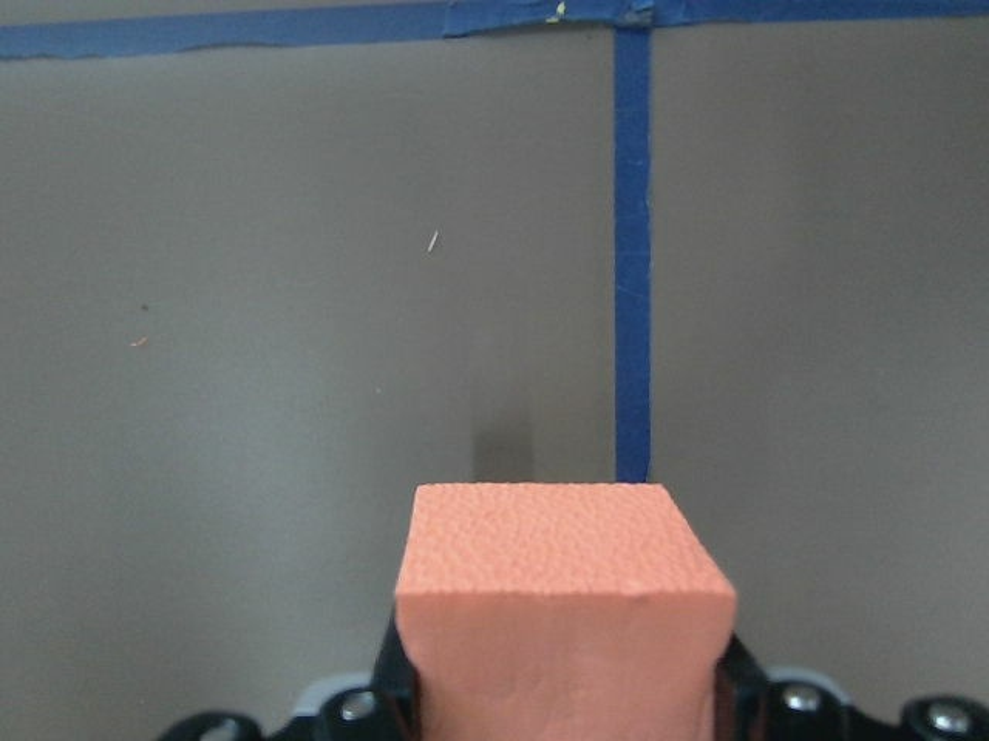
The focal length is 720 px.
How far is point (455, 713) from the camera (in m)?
0.130
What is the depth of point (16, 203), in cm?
20.1
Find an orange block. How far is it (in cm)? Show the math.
Location: (564, 610)
Endpoints: (396, 612), (734, 612)
Apparent span = 734 - 396 = 338 px
Real span ≈ 6.1 cm
Distance from the camera = focal length × real span / apparent span = 720 × 6.1 / 338 = 13.0 cm
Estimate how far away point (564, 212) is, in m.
0.197
